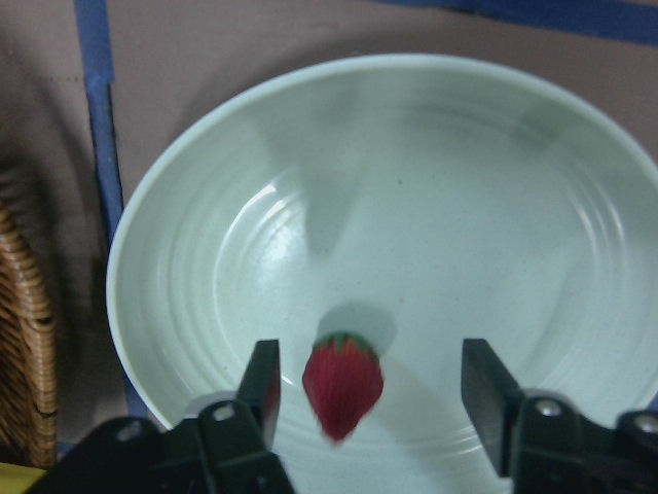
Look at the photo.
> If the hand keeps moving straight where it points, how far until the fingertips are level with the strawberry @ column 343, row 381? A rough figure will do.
2 cm.
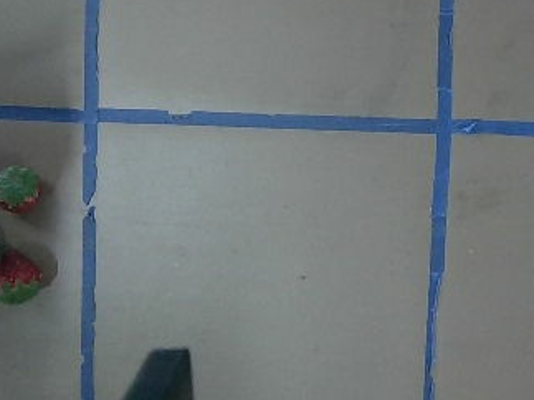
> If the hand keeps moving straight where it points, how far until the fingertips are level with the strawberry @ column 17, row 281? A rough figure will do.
35 cm.
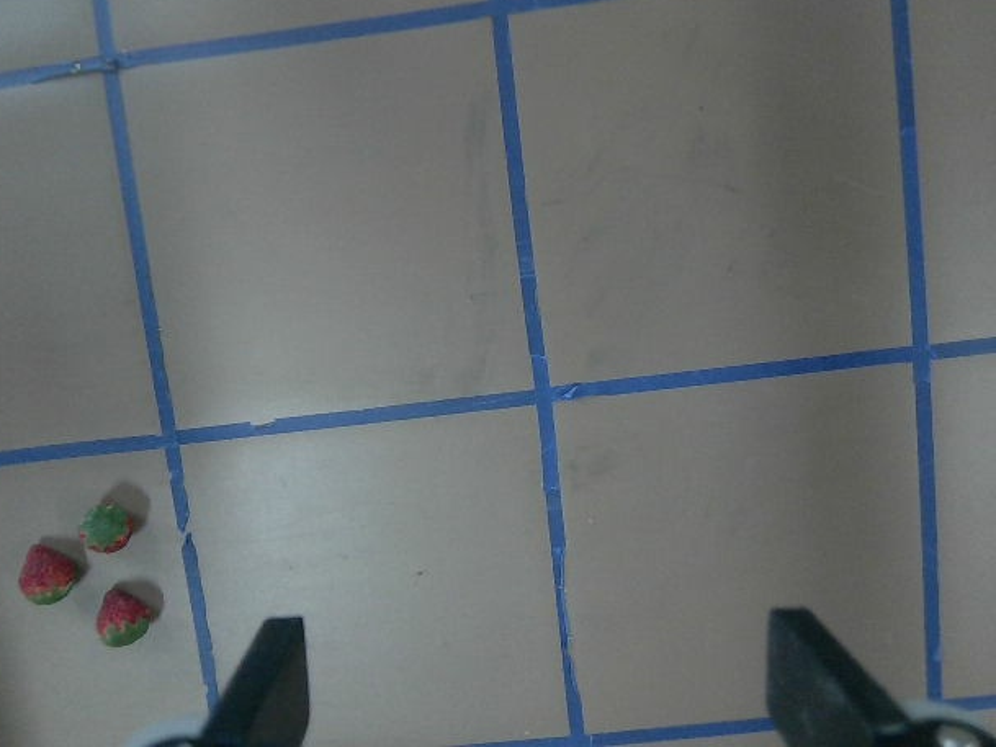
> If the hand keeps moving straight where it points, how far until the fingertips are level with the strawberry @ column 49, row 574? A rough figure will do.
32 cm.
